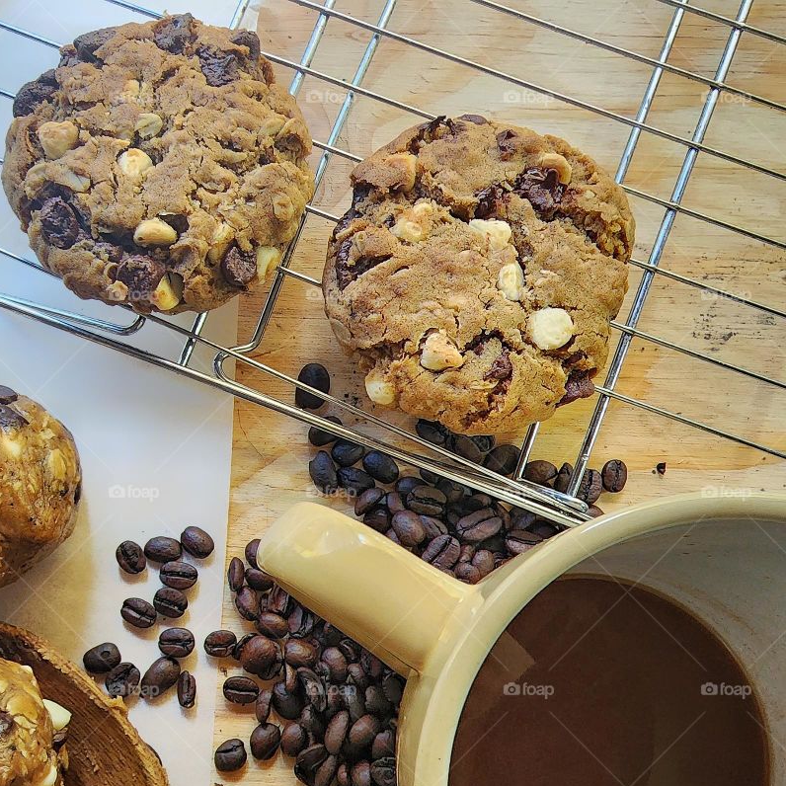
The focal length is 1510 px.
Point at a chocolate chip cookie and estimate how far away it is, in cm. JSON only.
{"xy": [477, 272], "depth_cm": 36.0}
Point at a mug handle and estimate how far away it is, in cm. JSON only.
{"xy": [360, 583], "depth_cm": 29.7}
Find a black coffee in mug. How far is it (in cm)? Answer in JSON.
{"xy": [608, 760], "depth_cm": 34.7}
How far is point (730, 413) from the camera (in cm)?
39.9
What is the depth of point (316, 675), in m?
0.40
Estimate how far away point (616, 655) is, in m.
0.34
